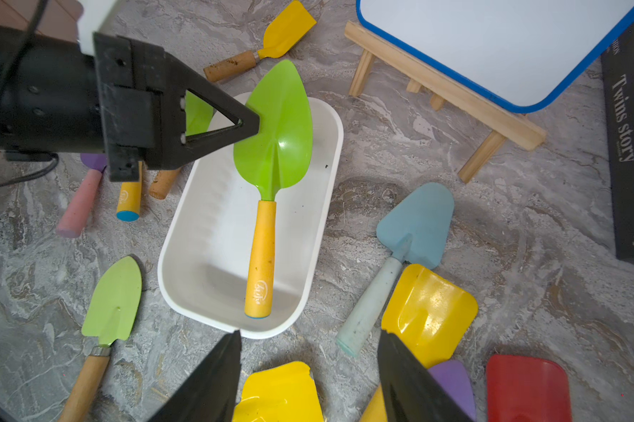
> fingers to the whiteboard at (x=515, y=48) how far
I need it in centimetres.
26.2 cm
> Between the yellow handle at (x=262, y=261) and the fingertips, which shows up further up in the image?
the yellow handle at (x=262, y=261)
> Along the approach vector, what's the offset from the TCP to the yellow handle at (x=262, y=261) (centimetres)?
9.9 cm
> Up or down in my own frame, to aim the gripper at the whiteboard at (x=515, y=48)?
up
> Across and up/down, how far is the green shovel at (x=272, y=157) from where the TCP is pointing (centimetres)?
left: 3.6 cm, up: 3.3 cm
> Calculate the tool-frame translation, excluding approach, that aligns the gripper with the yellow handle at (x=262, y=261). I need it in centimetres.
left: 4.3 cm, down: 3.8 cm
